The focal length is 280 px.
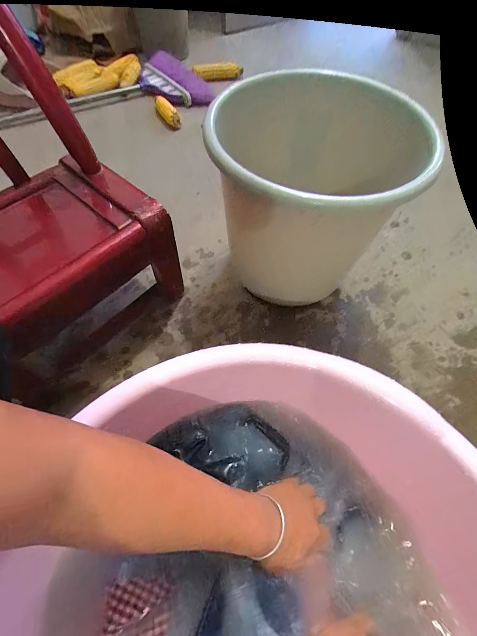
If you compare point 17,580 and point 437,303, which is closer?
point 17,580

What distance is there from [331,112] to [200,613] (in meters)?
0.89

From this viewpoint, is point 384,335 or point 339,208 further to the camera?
point 384,335

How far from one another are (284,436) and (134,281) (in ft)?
1.55

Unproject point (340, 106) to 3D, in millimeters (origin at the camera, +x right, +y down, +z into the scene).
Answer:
(224, -468, 628)

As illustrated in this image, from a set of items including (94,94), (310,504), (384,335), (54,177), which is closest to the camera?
(310,504)

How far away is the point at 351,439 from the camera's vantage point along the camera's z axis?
44.7cm

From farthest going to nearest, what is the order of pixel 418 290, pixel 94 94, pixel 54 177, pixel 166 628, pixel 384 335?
pixel 94 94 → pixel 418 290 → pixel 384 335 → pixel 54 177 → pixel 166 628

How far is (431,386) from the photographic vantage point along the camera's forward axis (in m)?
0.57

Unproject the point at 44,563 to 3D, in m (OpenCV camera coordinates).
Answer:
(-0.210, 0.267, 0.309)

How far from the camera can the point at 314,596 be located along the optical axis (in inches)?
12.89

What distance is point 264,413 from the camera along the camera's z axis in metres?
0.43

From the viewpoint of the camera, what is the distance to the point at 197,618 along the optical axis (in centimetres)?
31.9

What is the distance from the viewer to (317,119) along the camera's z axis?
636mm

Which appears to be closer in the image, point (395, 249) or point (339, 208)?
point (339, 208)

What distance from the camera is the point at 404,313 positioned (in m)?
0.65

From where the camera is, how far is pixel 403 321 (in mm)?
641

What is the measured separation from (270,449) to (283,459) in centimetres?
2.2

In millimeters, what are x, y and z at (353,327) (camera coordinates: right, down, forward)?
(254, 21, 631)

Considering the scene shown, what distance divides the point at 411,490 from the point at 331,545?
0.14 metres

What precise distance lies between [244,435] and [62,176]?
515 mm

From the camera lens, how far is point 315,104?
0.60 metres

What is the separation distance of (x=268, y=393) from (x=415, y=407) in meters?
0.19
